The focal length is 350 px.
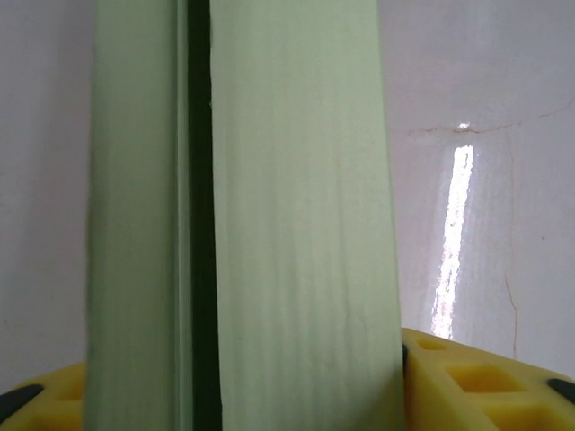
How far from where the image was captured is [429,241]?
17.7cm

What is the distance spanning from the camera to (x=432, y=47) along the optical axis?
0.615 ft

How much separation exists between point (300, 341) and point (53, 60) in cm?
19.9

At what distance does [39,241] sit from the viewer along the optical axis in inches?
6.78

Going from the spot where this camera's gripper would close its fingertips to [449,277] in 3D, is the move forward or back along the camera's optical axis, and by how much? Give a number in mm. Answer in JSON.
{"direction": "forward", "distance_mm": 82}

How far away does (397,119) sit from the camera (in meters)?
0.183

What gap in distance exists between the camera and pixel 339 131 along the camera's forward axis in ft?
0.238

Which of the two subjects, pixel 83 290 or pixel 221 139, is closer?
pixel 221 139

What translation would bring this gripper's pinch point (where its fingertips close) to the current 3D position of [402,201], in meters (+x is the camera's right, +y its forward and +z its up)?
(0.056, 0.085, 0.042)

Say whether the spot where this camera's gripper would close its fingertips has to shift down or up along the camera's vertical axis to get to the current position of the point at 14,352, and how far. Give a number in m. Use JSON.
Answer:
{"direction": "down", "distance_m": 0.031}

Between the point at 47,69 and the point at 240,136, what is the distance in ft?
0.565

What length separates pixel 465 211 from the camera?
7.04 inches

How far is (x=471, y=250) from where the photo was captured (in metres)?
0.177

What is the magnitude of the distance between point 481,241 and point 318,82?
145mm

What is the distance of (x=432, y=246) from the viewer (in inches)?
6.95

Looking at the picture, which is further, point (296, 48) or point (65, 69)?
point (65, 69)

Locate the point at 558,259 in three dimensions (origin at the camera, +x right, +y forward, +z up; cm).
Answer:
(13.7, 17.8, -2.3)

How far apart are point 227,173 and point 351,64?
0.116 feet

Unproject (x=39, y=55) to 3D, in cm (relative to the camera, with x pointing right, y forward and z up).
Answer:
(-12.9, 18.2, 8.3)

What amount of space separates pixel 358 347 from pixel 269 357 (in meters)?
0.018

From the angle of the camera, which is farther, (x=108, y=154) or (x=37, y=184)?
(x=37, y=184)

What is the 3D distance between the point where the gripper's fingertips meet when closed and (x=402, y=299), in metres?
0.097

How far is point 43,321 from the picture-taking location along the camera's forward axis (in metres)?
0.168

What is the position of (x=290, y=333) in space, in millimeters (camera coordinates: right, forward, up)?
(0, 67, -22)
